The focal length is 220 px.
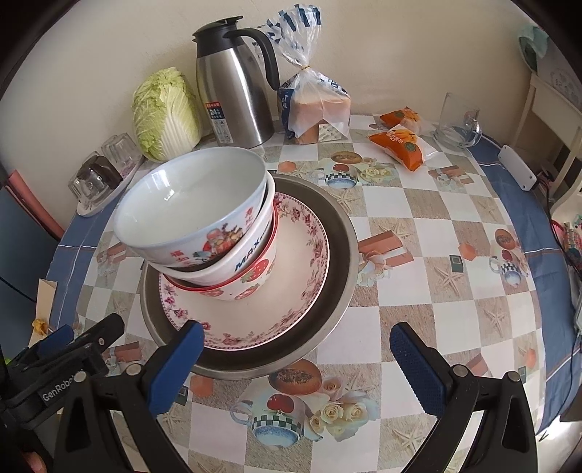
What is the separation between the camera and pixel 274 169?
349mm

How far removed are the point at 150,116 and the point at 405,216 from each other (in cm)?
46.8

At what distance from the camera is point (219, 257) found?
0.424 feet

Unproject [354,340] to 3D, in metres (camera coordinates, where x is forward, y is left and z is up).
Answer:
(0.211, -0.061, -0.085)

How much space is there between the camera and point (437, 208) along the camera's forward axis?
0.915ft

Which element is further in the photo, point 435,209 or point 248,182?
point 435,209

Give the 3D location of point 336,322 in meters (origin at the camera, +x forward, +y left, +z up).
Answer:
(0.161, -0.031, -0.049)

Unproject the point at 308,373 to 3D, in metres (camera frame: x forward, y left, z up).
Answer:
(0.200, -0.013, -0.116)

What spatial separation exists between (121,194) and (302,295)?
499mm

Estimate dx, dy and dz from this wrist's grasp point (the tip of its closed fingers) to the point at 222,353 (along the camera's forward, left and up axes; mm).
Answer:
(32, 59, -41)

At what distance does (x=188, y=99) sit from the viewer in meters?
0.322

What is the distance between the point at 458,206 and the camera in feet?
0.906

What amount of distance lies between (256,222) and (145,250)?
2.75 inches

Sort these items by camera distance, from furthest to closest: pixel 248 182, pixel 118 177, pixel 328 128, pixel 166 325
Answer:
pixel 118 177
pixel 328 128
pixel 166 325
pixel 248 182

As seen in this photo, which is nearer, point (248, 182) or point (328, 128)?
point (248, 182)

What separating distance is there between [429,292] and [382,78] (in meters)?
0.462

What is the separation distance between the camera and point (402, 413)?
16.3 centimetres

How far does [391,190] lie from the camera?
30.3cm

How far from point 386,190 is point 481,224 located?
17.0 centimetres

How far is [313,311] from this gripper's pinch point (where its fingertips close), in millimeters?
46

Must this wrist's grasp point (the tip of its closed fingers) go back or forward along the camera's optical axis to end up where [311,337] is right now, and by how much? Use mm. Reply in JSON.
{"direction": "forward", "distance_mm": 28}

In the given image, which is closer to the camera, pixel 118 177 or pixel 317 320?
pixel 317 320

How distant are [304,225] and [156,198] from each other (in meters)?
0.147

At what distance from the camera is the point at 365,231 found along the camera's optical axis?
0.273 meters

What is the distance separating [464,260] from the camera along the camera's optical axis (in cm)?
23.4

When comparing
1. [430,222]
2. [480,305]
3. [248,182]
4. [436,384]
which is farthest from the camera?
[430,222]

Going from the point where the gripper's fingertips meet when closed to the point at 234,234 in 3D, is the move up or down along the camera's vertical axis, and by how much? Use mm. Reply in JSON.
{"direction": "up", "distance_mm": 49}
